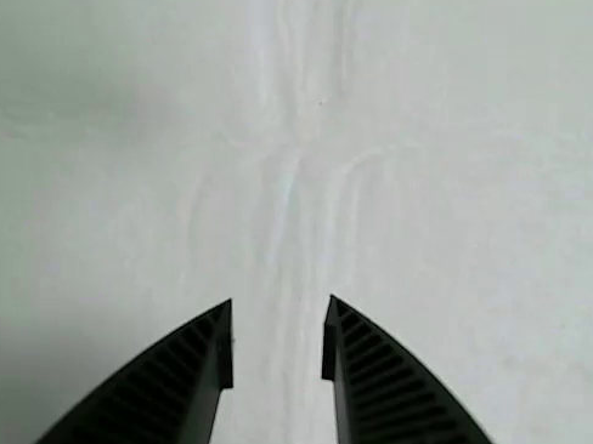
The spot at pixel (527, 100) appears at a camera distance of 20.7 centimeters.
Seen from the camera, the spot at pixel (297, 303) lies at a depth of 22.5 centimeters.
The spot at pixel (152, 277) is at a depth of 22.5 centimeters.
